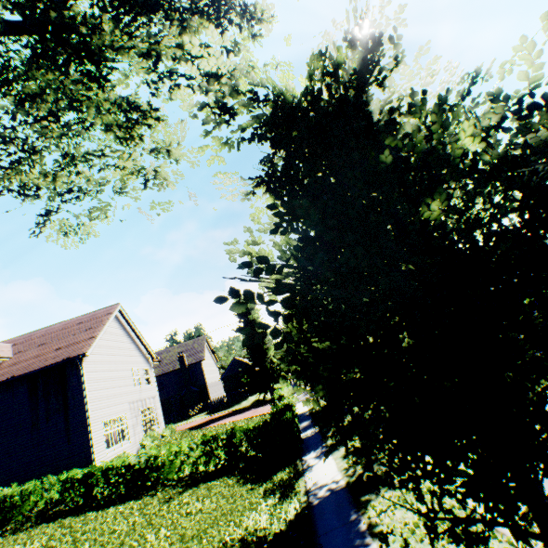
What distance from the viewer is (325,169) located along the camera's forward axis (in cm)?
325

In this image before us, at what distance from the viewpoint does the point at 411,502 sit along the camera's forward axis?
6.56 meters

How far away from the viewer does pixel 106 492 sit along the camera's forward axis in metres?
14.6

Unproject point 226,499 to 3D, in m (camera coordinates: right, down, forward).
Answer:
(-1.59, 7.56, 10.20)

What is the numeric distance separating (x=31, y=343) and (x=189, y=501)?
19.3 metres

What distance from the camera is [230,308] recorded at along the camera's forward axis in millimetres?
2254

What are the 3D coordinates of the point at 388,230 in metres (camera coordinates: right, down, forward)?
(1.16, -0.44, 2.96)

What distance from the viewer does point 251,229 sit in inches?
153

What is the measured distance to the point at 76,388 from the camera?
60.6ft

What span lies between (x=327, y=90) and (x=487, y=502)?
11.9ft

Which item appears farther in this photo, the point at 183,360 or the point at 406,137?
the point at 183,360

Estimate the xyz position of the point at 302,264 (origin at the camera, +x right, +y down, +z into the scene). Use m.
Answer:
(0.24, -0.09, 2.45)

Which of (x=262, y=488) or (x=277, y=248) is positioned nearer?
(x=277, y=248)

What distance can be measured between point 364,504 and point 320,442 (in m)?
6.50

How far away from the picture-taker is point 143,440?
22.2m

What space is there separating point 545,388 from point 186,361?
47.5m

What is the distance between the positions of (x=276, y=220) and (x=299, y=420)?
19.2 metres

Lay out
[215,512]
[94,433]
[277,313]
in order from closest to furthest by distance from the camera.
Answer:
[277,313] → [215,512] → [94,433]

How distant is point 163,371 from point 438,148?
161ft

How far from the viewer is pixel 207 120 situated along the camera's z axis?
3.13 meters

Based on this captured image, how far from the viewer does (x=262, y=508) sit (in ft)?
29.3

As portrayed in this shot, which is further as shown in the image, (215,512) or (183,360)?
(183,360)

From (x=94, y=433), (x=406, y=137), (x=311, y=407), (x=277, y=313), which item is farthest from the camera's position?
(x=311, y=407)
